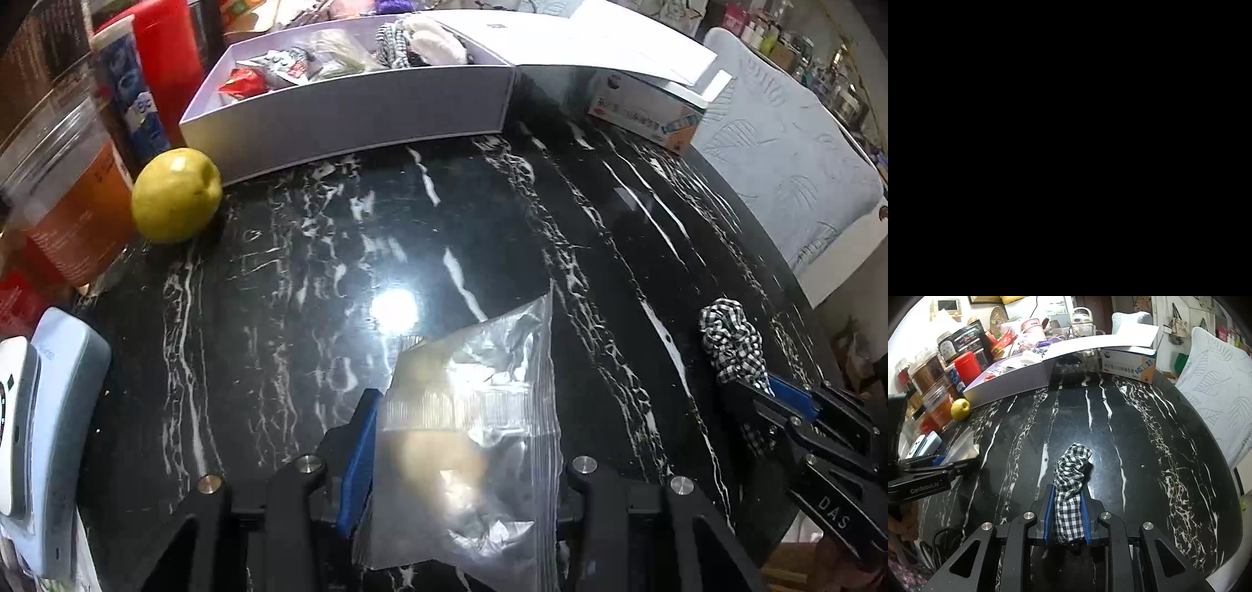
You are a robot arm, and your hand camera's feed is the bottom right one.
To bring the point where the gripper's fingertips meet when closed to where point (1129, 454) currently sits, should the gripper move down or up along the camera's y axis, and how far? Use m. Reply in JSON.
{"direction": "up", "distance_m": 0.033}

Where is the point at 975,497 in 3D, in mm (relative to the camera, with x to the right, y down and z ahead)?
(-117, 59, 144)

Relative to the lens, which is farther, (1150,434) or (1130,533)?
(1150,434)

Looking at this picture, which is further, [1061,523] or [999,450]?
[999,450]

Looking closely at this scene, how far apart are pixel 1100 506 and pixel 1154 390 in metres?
0.25

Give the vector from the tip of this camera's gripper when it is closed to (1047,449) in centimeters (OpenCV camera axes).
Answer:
(-2.5, -3.9, 4.1)

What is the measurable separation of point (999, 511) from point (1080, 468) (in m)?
0.10

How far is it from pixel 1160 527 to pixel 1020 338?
0.60 m

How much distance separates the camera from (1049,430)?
19.0 centimetres

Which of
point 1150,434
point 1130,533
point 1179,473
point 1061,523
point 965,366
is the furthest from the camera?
point 965,366

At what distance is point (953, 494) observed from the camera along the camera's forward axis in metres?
0.15

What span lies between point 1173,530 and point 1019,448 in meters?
0.20

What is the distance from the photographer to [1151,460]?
0.442 feet

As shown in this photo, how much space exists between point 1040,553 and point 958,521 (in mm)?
120

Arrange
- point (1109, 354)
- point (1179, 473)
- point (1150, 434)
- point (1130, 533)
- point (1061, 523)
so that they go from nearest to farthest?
point (1130, 533)
point (1061, 523)
point (1179, 473)
point (1150, 434)
point (1109, 354)

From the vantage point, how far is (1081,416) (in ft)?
0.65

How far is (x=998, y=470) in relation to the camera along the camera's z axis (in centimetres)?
16.4

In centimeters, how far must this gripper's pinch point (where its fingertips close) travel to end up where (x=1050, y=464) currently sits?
4.0

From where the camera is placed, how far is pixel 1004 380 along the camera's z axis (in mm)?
255

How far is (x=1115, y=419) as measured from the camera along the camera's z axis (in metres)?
0.18

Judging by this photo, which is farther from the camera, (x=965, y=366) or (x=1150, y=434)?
(x=965, y=366)

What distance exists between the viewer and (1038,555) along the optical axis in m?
0.10

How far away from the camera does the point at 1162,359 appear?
133.4 centimetres

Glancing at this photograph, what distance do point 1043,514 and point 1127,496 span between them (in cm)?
8.3

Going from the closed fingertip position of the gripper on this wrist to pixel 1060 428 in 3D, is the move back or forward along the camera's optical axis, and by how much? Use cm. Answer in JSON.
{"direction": "forward", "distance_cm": 5.9}

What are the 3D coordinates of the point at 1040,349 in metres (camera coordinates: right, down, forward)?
(-0.075, -0.291, 0.319)

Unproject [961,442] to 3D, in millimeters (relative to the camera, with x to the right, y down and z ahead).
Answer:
(-134, -11, 142)
